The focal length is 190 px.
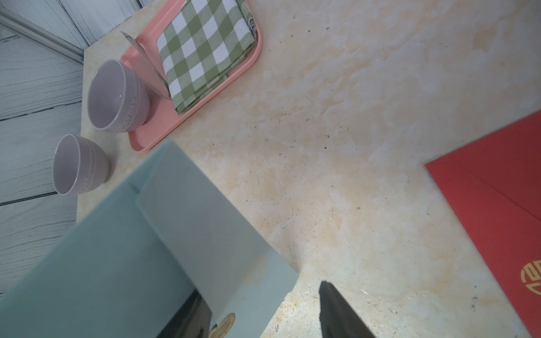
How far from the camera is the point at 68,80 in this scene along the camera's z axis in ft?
1.66

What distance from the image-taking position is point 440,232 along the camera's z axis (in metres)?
0.18

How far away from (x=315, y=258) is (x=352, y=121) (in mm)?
154

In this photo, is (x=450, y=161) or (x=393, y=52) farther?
(x=393, y=52)

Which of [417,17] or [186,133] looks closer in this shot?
[417,17]

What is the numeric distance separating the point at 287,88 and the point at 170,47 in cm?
23.0

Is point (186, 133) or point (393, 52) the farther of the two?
point (186, 133)

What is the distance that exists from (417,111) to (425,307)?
0.18 meters

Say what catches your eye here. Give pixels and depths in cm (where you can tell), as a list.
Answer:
- pink tray (163,119): 34.2 cm
- round seal (223,323)

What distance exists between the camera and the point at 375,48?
21.3 cm

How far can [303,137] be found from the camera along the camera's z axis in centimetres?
24.0

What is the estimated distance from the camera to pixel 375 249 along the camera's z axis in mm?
199

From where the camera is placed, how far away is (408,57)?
0.20m

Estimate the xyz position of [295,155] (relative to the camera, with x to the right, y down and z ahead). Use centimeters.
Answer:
(3.6, -2.8, 24.2)

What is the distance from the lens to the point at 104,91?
1.107 ft

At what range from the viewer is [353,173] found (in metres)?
0.21

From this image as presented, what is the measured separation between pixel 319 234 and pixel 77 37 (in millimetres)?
723

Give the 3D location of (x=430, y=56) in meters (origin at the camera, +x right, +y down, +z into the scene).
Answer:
(0.166, -0.116, 0.192)
